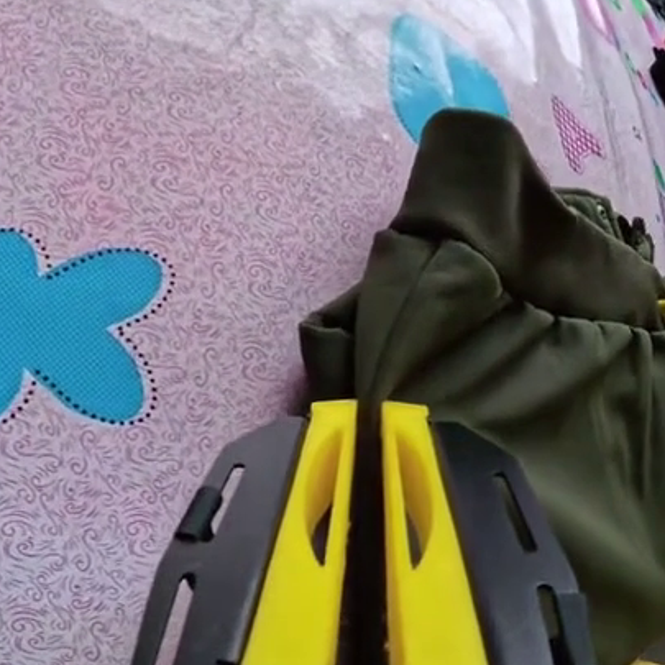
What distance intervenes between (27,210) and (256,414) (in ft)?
0.487

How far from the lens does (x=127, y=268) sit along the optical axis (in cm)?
20.5

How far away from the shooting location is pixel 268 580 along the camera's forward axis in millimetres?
70

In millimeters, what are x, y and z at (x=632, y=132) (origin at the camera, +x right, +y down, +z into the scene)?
(474, -343, 627)

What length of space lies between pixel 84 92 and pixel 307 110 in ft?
0.430

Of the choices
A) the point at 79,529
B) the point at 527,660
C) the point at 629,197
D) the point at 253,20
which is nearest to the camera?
the point at 527,660

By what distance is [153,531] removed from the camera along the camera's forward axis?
0.190 m

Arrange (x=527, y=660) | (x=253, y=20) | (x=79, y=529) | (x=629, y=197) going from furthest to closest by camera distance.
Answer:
(x=629, y=197) → (x=253, y=20) → (x=79, y=529) → (x=527, y=660)

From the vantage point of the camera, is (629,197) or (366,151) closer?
(366,151)

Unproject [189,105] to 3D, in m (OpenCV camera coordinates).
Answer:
(-0.076, -0.125, 0.233)

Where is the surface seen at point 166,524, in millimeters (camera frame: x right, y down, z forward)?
(-78, 87, 194)

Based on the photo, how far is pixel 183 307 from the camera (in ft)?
0.711

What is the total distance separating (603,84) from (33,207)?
74.6 centimetres

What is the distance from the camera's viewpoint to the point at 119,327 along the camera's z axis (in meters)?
0.199

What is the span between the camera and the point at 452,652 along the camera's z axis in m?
0.057

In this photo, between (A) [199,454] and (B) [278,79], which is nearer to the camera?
(A) [199,454]

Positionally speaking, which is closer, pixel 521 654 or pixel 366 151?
pixel 521 654

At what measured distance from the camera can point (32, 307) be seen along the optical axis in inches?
7.01

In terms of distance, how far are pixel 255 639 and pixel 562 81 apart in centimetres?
63.7

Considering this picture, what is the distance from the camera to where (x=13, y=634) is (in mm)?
142

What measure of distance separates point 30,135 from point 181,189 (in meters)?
0.081

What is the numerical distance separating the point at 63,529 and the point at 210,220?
0.534 ft

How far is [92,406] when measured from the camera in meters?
0.186
